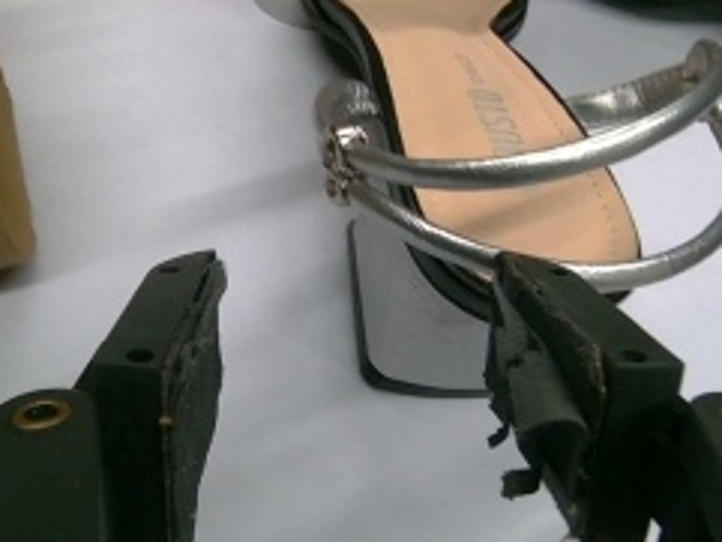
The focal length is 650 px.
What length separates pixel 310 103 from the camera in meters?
0.225

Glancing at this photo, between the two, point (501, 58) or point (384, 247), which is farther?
point (501, 58)

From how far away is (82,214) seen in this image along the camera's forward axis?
7.06 inches

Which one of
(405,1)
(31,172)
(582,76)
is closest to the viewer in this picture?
(31,172)

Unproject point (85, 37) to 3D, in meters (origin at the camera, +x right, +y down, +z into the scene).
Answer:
(-0.098, -0.083, 0.222)

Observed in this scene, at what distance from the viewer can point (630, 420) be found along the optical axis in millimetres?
76

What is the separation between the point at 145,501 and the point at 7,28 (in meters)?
0.208

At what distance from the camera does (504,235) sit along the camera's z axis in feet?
0.398

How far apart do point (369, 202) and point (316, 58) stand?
15.6cm

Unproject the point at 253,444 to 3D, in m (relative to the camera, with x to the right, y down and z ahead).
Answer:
(-0.026, 0.041, 0.152)

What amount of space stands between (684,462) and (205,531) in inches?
4.01

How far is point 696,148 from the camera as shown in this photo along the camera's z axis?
25.2cm

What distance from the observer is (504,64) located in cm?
18.1

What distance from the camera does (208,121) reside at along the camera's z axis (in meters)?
0.211

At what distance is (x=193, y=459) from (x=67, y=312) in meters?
0.097

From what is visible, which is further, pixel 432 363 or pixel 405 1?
pixel 405 1

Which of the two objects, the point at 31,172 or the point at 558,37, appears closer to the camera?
the point at 31,172

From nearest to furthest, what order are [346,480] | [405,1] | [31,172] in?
[346,480]
[31,172]
[405,1]

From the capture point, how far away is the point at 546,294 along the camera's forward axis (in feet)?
0.296

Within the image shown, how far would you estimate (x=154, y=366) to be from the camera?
2.80 inches

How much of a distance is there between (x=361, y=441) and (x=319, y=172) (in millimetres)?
89

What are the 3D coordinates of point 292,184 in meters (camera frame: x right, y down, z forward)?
(-0.022, -0.027, 0.202)

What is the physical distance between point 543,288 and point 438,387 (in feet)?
0.276
